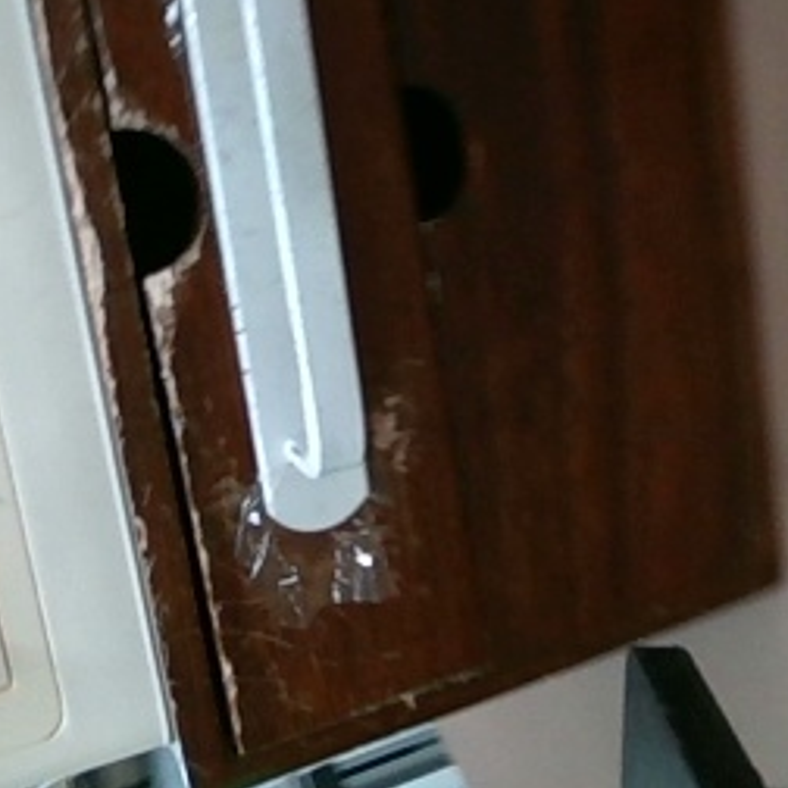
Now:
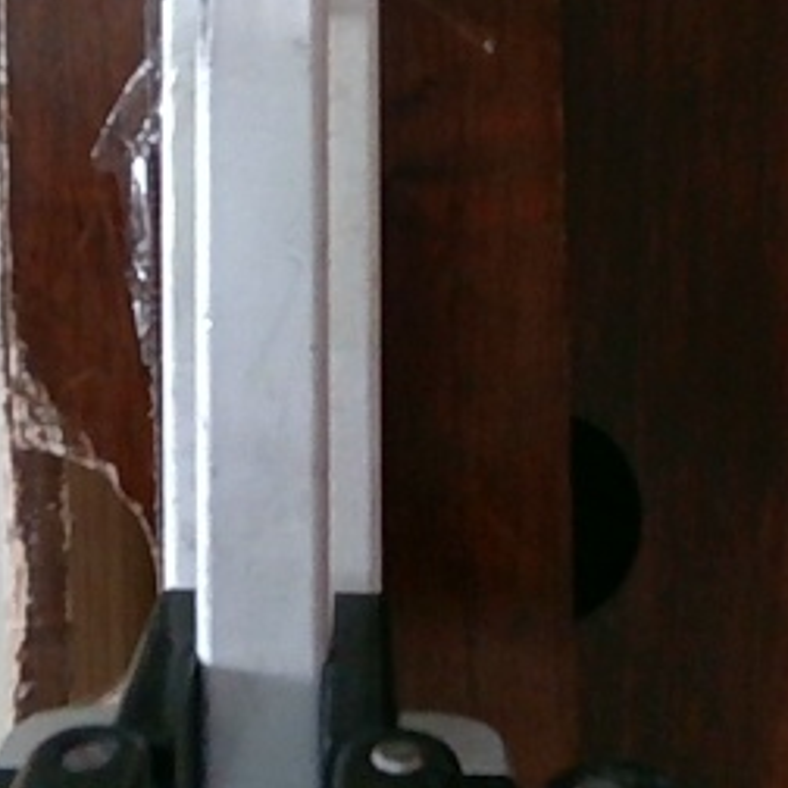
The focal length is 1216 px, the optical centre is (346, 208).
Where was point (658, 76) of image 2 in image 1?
out of view
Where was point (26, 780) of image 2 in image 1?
on the gripper
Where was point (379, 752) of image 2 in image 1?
on the gripper
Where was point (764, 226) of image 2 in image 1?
out of view
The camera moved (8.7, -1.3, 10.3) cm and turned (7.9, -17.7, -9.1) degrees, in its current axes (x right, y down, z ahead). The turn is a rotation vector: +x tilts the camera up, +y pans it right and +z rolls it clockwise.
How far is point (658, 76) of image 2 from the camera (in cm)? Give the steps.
In image 1: out of view, so can't triangulate
Estimated depth ~ 21.8 cm
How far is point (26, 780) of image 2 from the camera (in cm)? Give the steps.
In image 1: it moves with the camera, so can't triangulate
Estimated depth ~ 11.1 cm
